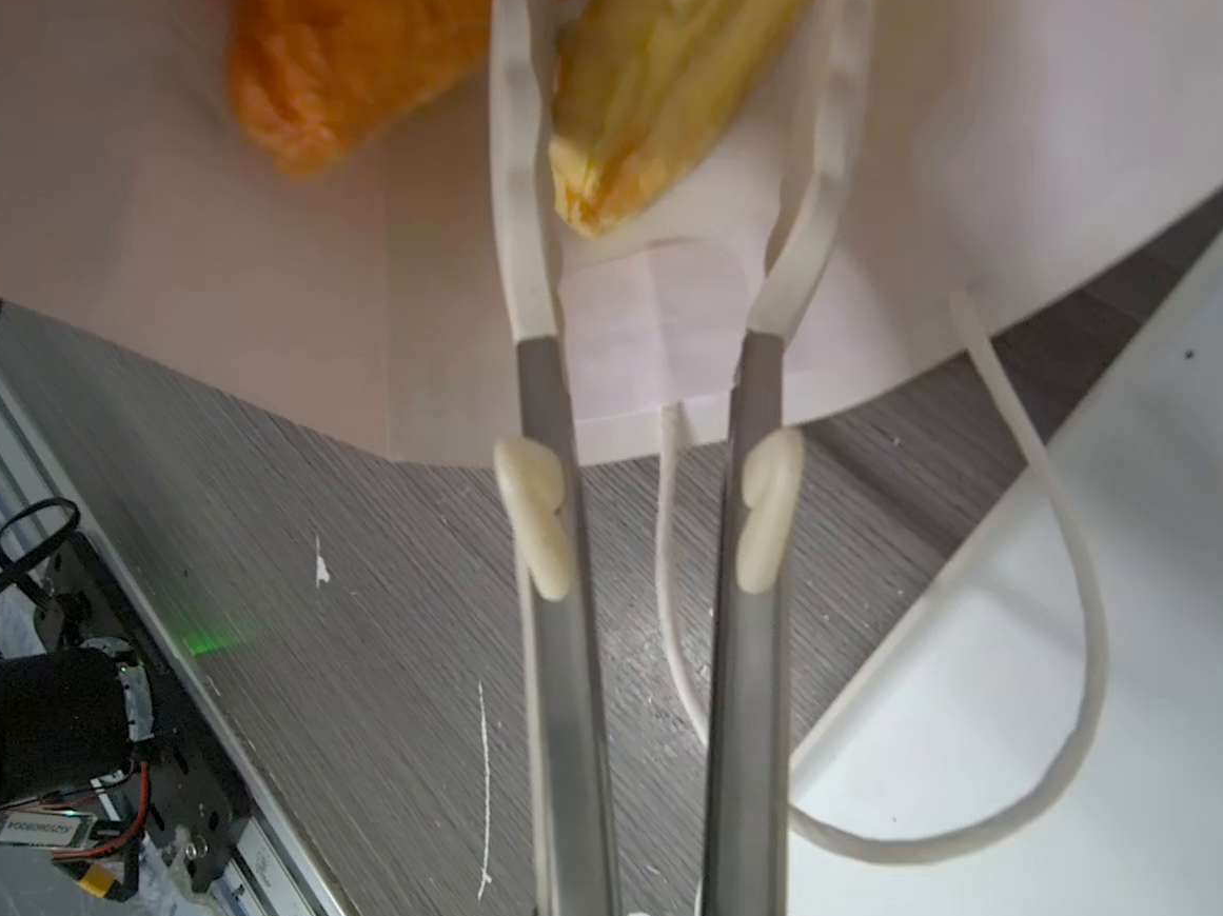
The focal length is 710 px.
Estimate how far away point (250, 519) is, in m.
0.327
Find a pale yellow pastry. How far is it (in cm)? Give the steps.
Pixel: (675, 64)
Edges: (584, 9), (747, 97)
Apparent size = sqrt((747 - 584)^2 + (97 - 9)^2) = 185 px
Physical size: about 3.9 cm
Distance from the camera = focal length * physical size / apparent size = 710 * 3.9 / 185 = 15.0 cm
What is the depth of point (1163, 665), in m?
0.160
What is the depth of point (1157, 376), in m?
0.156
